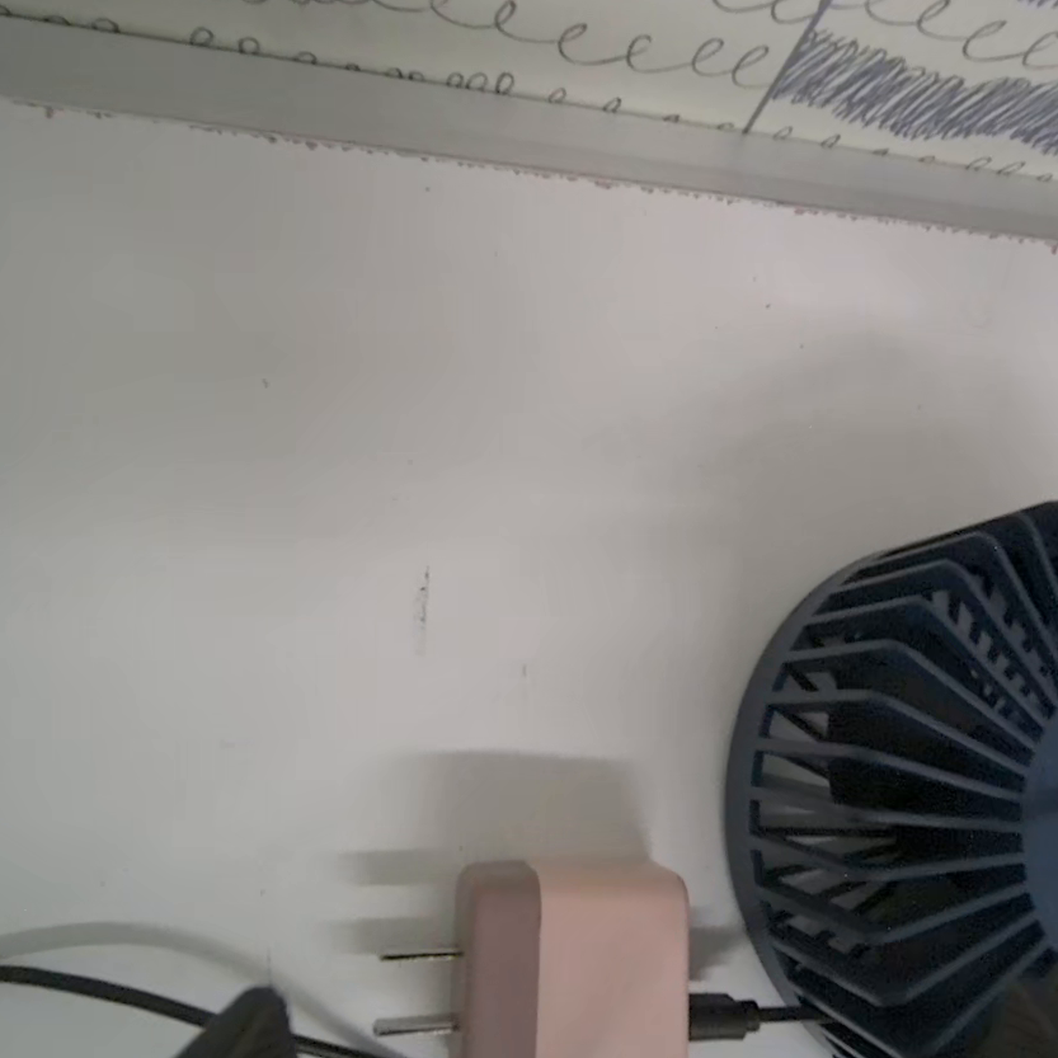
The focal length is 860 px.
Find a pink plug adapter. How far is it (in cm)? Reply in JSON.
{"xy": [573, 934], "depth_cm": 16.3}
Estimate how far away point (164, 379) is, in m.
0.189
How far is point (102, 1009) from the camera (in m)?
0.165
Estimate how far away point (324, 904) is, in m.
0.179
